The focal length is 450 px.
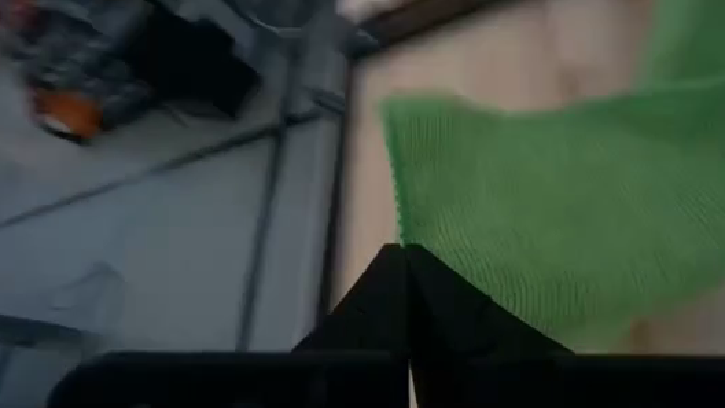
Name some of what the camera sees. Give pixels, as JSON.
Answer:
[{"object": "green towel", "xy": [407, 232]}]

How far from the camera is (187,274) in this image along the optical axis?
194.0cm

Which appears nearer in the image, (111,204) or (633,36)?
(633,36)

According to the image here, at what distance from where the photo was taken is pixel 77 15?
2003 mm

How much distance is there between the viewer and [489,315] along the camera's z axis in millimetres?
70

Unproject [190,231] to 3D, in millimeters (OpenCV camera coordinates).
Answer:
(-790, 126, 2054)

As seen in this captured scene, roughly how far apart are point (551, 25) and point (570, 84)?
0.082 meters

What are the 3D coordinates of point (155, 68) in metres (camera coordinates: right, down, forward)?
(-0.909, -0.598, 1.947)

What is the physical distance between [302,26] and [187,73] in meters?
0.636

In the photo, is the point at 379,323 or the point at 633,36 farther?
the point at 633,36

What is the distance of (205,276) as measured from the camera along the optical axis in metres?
1.873

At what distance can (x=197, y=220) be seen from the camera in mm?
2059

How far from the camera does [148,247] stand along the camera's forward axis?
2168 millimetres

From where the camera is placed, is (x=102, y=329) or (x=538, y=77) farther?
(x=102, y=329)

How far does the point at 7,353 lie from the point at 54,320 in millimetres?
274

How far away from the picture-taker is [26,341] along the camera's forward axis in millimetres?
2117

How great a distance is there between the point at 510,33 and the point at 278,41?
2.083m

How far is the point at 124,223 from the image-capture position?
7.786ft
